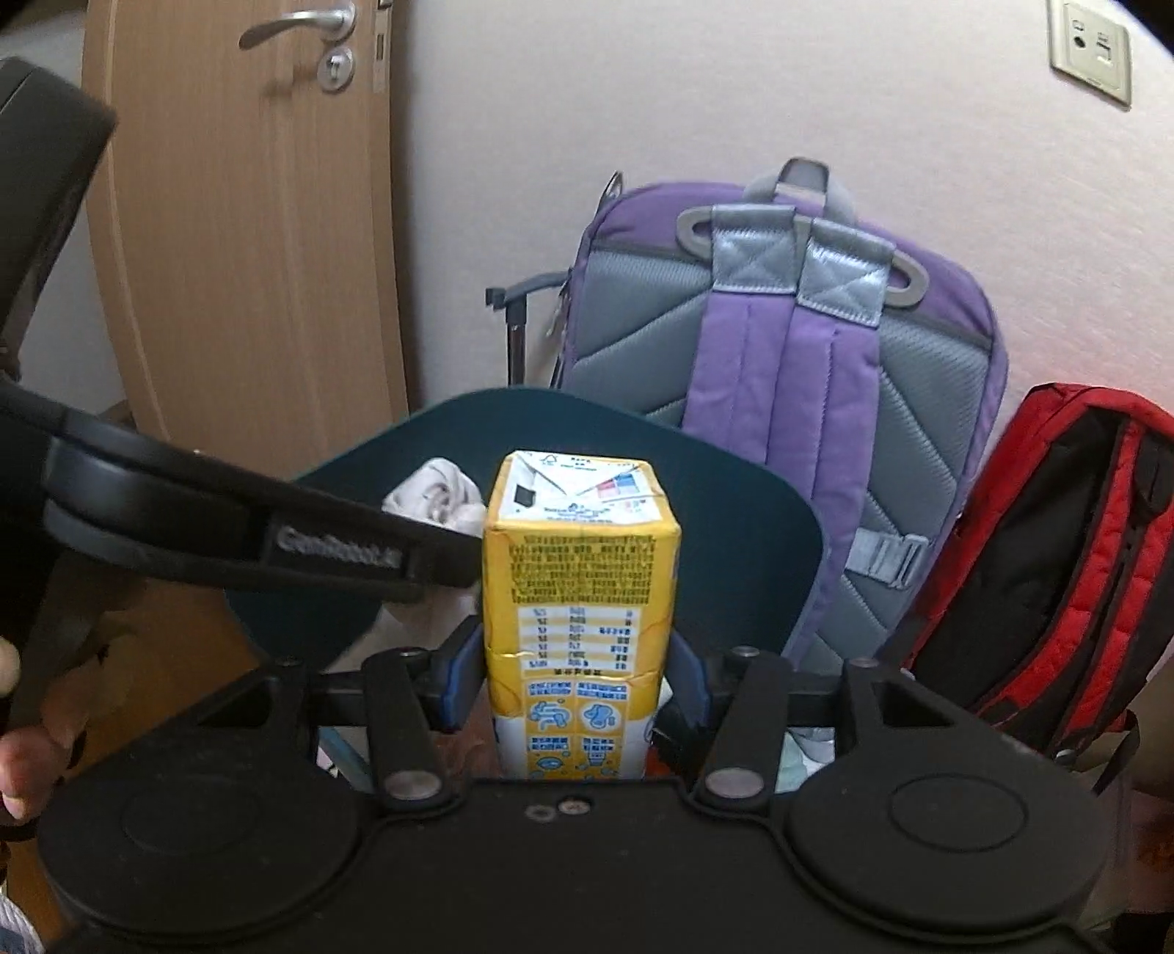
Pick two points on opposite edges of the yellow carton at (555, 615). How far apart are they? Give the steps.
Actual size: about 3.7 cm
Opposite edges: (482, 610), (672, 625)
Apparent size = sqrt((672 - 482)^2 + (625 - 610)^2) = 191 px
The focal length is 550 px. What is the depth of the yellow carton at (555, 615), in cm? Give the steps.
Distance = focal length * actual size / apparent size = 550 * 3.7 / 191 = 10.7 cm
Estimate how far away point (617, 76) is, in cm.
40.4
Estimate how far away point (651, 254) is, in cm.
31.6
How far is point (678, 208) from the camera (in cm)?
29.5
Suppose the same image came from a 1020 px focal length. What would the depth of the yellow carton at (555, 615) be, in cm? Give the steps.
Distance = focal length * actual size / apparent size = 1020 * 3.7 / 191 = 19.8 cm
